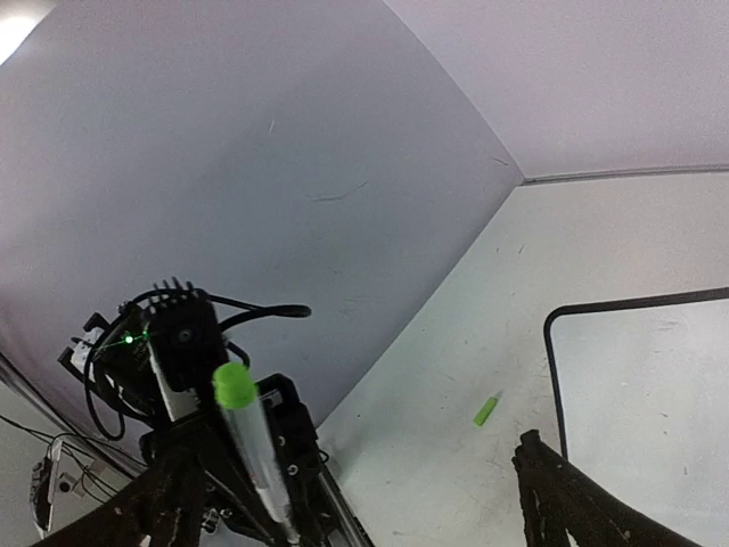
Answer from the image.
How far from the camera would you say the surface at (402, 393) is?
25in or so.

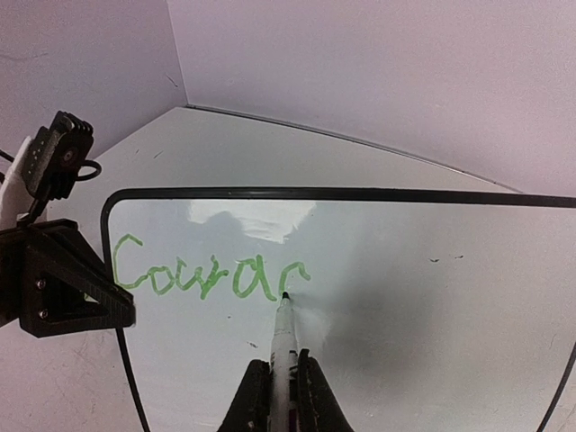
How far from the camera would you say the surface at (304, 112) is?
24in or so.

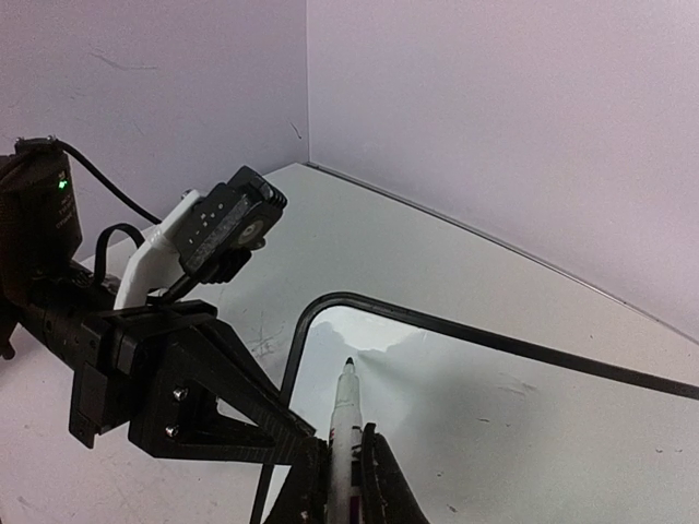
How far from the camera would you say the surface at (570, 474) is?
5in or so.

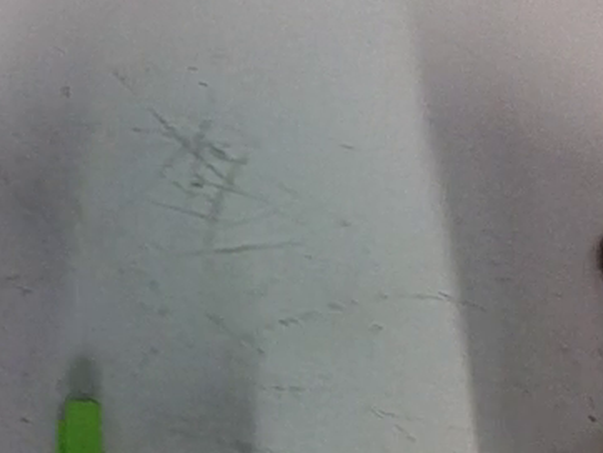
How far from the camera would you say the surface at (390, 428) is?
8in or so.

